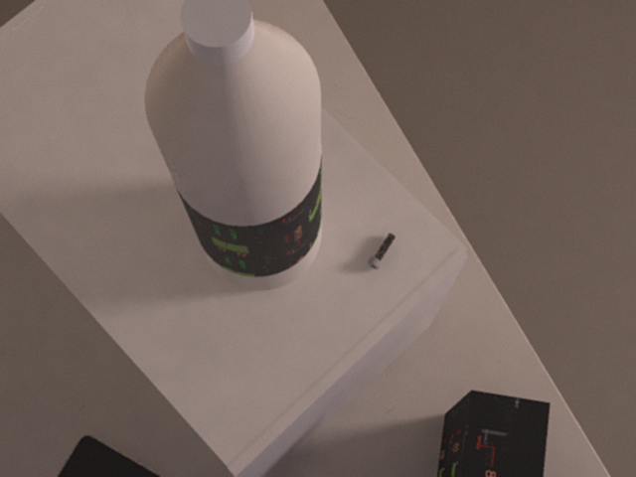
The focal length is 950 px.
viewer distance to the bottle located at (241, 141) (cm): 45
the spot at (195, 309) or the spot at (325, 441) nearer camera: spot at (195, 309)
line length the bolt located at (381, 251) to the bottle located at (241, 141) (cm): 26
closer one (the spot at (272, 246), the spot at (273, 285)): spot at (272, 246)
